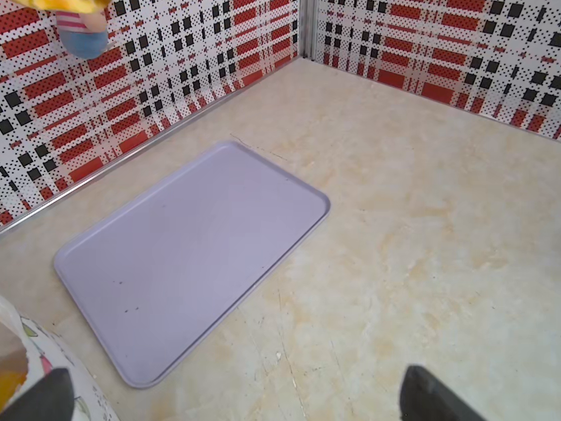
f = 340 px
Q1. 50 centimeters forward along the gripper axis — would that still leave it short of the lavender tray seen at (156, 273)?
A1. No

Q2. Is the gripper more to the left than the lavender tray seen at (156, 273) is?
A2. No

